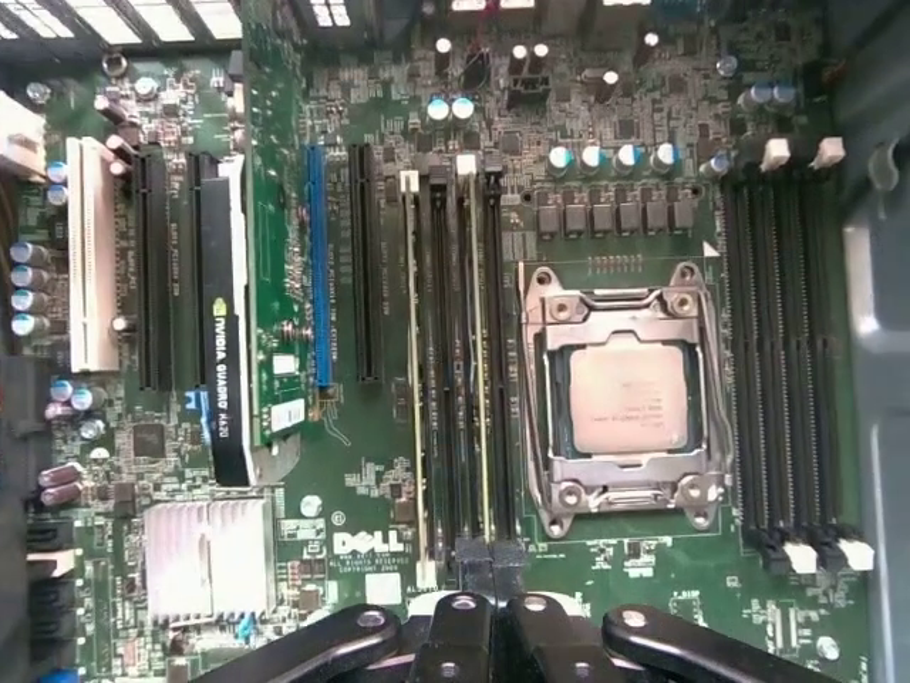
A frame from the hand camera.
To drop the silver heat sink at pixel column 206, row 558 out of the shot soonest, which way should the camera pan, left or right? -> right
Suppose the frame gets spun around a half turn. Would the black graphics card at pixel column 228, row 327 then be to the right or left of the processor socket? -> right
Were the wrist camera rolled upside down about its lens axis, would the black graphics card at pixel column 228, row 327 show up to the right or left of the processor socket? -> right
